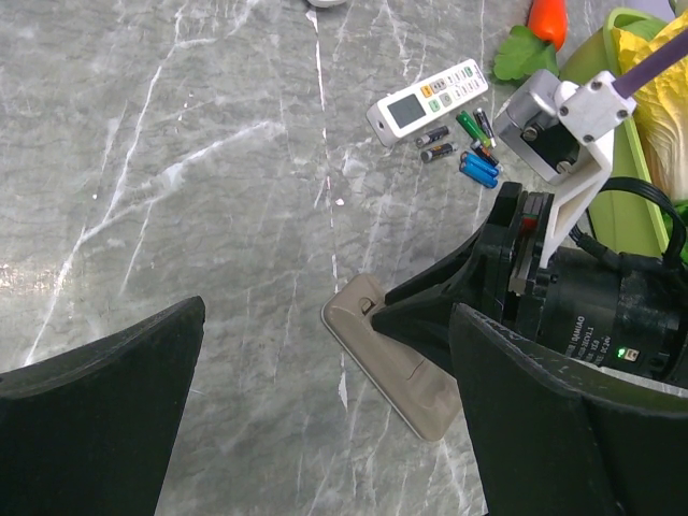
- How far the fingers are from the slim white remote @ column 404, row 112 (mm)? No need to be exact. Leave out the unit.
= 254
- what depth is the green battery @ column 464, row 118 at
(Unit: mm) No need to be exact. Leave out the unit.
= 409
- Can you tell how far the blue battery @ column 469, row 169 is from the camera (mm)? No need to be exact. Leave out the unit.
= 399
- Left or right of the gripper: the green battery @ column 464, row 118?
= right
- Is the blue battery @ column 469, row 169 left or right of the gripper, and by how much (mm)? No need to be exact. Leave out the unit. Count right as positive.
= 123
